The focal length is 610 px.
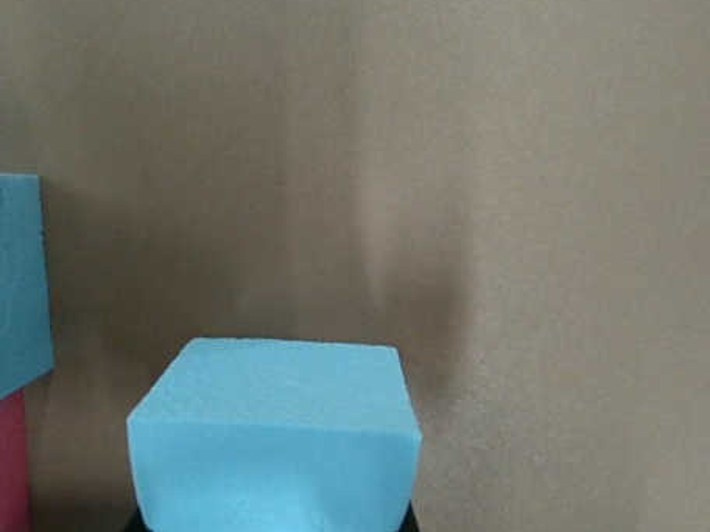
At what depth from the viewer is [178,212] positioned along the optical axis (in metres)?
0.171

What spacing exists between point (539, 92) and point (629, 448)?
10.5 centimetres

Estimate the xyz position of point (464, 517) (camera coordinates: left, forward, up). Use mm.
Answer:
(-34, 183, -77)

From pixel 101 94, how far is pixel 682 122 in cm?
15.7

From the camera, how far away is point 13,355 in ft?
0.511

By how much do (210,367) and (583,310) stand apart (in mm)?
104

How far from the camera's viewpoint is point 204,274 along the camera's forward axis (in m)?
0.173

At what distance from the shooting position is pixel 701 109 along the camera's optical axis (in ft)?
0.545

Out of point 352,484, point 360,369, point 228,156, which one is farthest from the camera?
point 228,156

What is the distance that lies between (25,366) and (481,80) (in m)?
0.148

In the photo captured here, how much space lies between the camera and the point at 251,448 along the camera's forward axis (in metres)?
0.118

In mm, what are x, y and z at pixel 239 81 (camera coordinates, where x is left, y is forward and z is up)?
(32, 166, 50)

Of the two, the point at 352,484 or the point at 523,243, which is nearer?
the point at 352,484

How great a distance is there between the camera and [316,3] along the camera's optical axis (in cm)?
16.3

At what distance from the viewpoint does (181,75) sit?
0.545 ft

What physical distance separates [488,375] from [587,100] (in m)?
0.079

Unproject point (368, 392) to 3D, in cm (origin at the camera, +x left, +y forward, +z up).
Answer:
(-0.3, 13.5, -2.9)

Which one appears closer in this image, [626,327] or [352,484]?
[352,484]

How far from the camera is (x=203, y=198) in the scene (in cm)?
17.0

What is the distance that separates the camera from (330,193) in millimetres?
169

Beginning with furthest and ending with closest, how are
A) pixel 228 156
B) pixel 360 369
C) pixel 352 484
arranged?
pixel 228 156
pixel 360 369
pixel 352 484

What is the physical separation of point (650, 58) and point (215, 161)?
0.118 metres

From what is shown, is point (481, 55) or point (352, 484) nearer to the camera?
point (352, 484)
